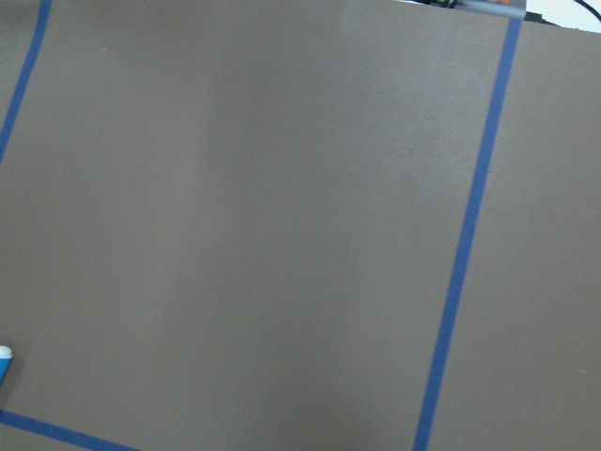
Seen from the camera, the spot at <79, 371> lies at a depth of 0.341 m.
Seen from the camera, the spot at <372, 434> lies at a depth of 0.318 m.
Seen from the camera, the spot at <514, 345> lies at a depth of 0.319 m.
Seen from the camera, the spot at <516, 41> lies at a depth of 0.350 m.
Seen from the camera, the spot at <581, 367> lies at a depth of 0.313 m.
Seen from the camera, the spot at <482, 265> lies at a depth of 0.328 m.
